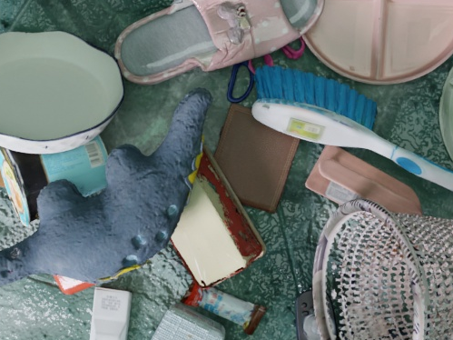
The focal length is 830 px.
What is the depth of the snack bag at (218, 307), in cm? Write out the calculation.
Edges: (189, 287), (260, 321)
Real size across the view ~ 10.1 cm
Apparent size = sqrt((260 - 189)**2 + (321 - 287)**2) = 79 px
Depth = focal length * real size / apparent size = 830 * 10.1 / 79 = 106.1 cm
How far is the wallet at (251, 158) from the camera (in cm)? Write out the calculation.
Edges: (269, 128), (243, 205)
Real size across the view ~ 10.4 cm
Apparent size = sqrt((269 - 243)**2 + (205 - 128)**2) = 81 px
Depth = focal length * real size / apparent size = 830 * 10.4 / 81 = 106.6 cm
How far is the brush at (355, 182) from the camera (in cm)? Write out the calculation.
Edges: (318, 159), (420, 214)
Real size across the view ~ 14.4 cm
Apparent size = sqrt((420 - 318)**2 + (214 - 159)**2) = 116 px
Depth = focal length * real size / apparent size = 830 * 14.4 / 116 = 103.0 cm
